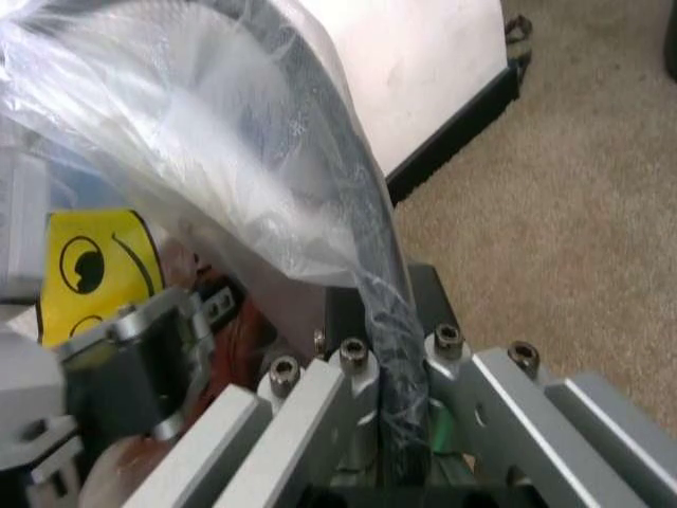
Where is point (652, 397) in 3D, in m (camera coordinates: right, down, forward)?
(0.299, 0.099, 0.320)

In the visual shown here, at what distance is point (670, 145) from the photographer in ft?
1.341

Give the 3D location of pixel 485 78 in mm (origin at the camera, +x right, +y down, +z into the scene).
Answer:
(233, -208, 531)

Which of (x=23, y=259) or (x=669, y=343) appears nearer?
(x=23, y=259)

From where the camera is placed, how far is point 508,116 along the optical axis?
55.2 cm

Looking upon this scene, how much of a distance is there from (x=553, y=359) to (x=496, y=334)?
62 millimetres

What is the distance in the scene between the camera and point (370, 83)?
467 millimetres

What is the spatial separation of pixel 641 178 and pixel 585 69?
0.616 feet

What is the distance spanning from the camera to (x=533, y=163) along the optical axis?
1.616ft

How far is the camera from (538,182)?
47.5 cm

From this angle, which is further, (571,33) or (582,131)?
(571,33)

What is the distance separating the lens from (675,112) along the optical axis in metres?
0.425

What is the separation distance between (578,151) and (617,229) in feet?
0.357

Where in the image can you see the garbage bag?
(266, 191)

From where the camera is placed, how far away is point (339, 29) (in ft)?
1.386

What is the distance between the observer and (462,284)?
46.4 cm

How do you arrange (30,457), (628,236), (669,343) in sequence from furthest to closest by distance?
(628,236) → (669,343) → (30,457)

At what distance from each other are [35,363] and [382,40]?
441 mm
